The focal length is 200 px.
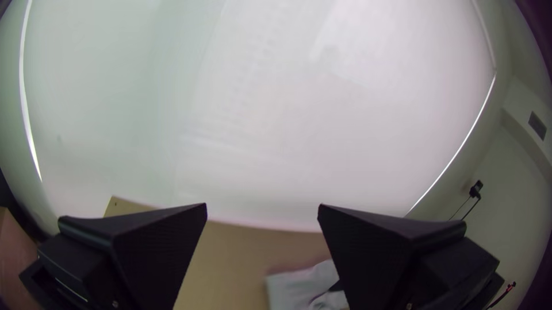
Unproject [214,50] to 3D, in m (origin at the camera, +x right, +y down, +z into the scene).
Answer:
(-0.095, -0.207, 0.338)

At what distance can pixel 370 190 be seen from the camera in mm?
703

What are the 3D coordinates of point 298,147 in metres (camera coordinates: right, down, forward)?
(0.091, -0.025, 0.518)

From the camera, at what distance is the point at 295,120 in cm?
46.8

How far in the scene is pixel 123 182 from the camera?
484mm

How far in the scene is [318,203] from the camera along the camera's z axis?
0.681 meters

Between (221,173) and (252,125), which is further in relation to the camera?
(221,173)

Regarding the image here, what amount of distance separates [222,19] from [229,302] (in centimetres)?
63.4

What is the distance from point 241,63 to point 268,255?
0.535m

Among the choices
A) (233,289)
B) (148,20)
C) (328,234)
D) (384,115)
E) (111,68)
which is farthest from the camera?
(384,115)

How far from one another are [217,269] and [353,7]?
715 millimetres

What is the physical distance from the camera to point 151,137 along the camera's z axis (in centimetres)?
42.4

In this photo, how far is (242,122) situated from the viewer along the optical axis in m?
0.447

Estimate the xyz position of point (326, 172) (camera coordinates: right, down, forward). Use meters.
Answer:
(0.194, 0.047, 0.592)

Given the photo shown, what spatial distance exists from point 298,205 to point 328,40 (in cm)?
51.8

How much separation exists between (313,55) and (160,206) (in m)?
0.592

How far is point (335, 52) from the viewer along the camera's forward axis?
1.213 ft

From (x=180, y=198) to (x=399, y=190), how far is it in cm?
91.5

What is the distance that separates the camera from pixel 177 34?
0.989ft

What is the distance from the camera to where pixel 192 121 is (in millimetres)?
423

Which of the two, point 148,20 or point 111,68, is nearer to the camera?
point 148,20

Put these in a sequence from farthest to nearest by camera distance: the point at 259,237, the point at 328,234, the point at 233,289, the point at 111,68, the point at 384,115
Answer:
1. the point at 259,237
2. the point at 384,115
3. the point at 233,289
4. the point at 111,68
5. the point at 328,234
